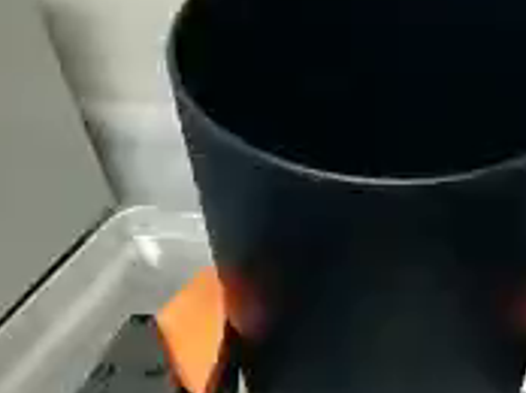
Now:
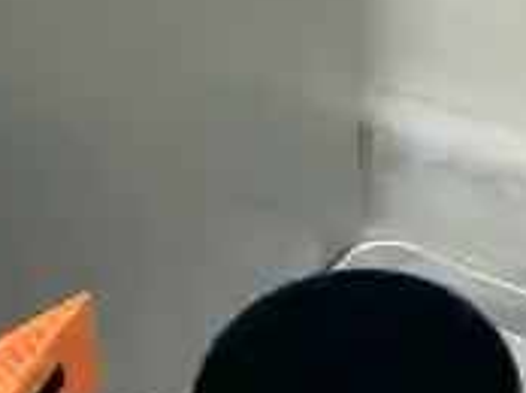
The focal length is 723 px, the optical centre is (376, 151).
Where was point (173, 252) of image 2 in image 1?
out of view
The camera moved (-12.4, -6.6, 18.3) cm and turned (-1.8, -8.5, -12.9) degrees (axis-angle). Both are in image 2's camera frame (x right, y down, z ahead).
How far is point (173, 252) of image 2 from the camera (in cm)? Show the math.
Match in image 1: out of view, so can't triangulate
Estimated depth ≈ 31.2 cm
